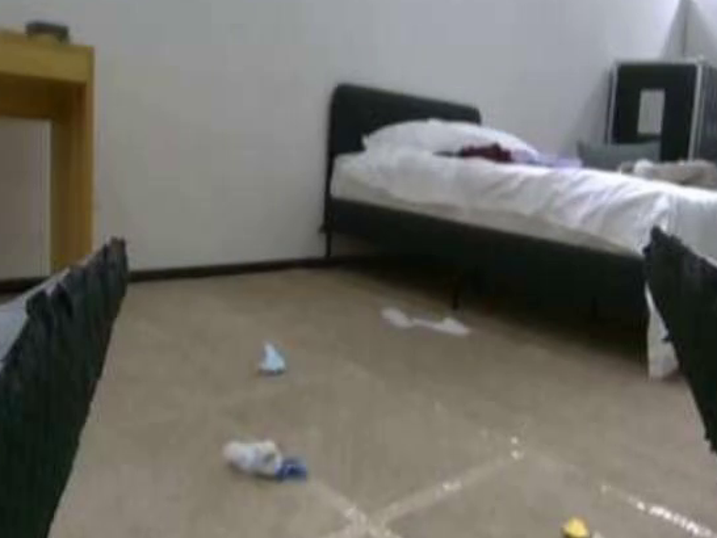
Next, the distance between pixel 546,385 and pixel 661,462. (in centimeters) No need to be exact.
They're about 53 cm apart.
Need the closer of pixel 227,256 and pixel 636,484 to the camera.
Pixel 636,484 is closest.
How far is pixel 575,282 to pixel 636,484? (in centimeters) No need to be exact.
Looks like 118 cm.
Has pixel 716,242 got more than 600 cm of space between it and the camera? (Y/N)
N
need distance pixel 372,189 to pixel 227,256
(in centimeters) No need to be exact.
Roughly 83 cm in a straight line.
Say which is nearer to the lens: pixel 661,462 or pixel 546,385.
The closer one is pixel 661,462.
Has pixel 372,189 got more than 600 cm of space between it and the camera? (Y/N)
N
